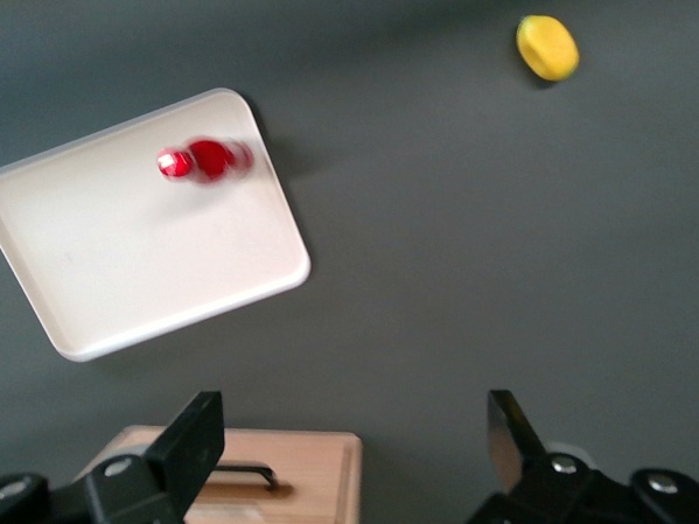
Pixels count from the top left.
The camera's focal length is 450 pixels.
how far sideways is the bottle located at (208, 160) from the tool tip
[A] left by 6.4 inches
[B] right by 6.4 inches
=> A
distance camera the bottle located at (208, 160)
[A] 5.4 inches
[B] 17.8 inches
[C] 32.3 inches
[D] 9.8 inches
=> B
